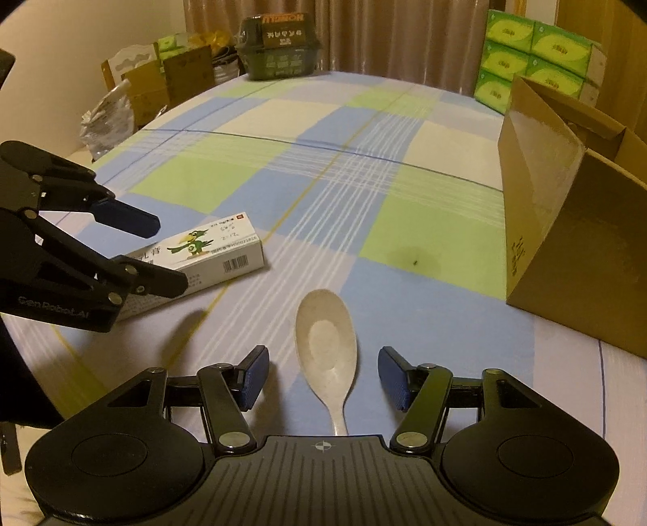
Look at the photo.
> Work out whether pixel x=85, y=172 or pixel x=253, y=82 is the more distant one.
Pixel x=253, y=82.
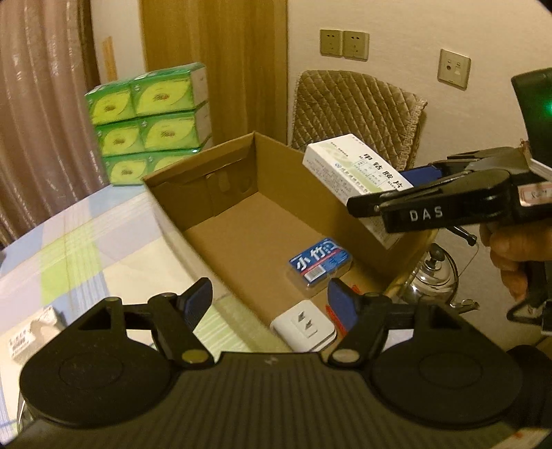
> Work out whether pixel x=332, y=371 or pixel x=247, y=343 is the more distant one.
Pixel x=247, y=343.
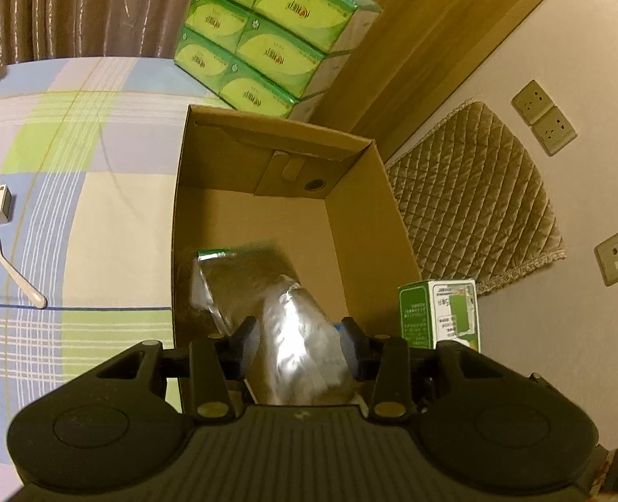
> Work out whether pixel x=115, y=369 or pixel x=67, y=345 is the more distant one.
Pixel x=67, y=345.
